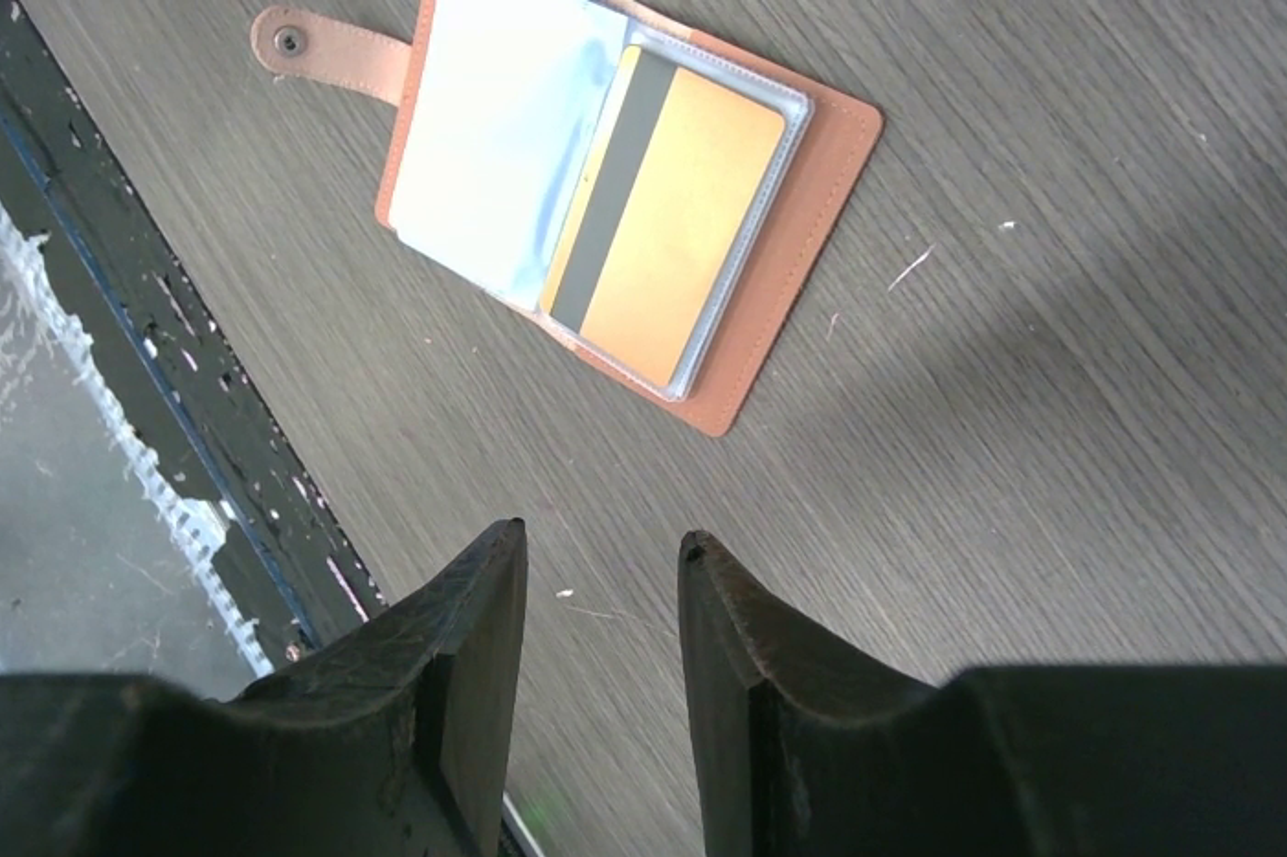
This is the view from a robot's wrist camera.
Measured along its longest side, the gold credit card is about 8.4 centimeters.
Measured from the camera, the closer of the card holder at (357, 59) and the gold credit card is the gold credit card.
